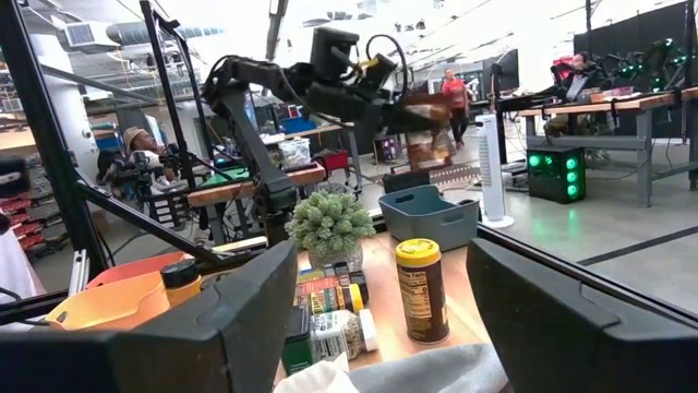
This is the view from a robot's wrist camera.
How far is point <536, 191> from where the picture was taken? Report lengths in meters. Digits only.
3.39
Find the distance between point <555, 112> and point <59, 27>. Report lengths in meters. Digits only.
5.07
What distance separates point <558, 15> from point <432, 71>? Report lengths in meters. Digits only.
1.54
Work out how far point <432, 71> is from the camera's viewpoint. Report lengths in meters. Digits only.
4.78
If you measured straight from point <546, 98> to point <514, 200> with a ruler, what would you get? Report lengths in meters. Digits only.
1.05
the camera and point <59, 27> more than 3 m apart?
yes
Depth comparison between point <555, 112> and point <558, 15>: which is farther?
point <558, 15>
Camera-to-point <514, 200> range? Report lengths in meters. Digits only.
3.32
